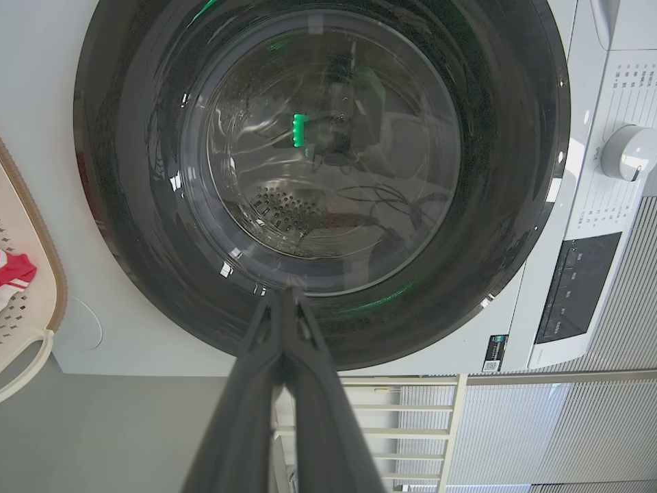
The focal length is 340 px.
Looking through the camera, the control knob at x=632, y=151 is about 30.9 cm away.
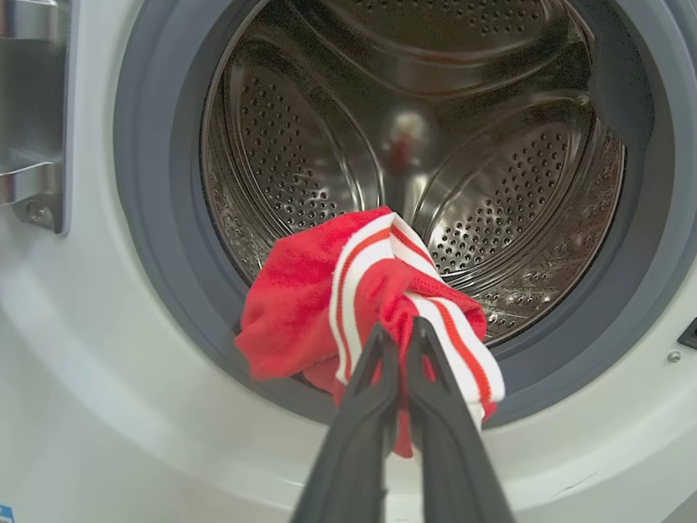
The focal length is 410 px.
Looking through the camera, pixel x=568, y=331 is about 25.9 cm away.
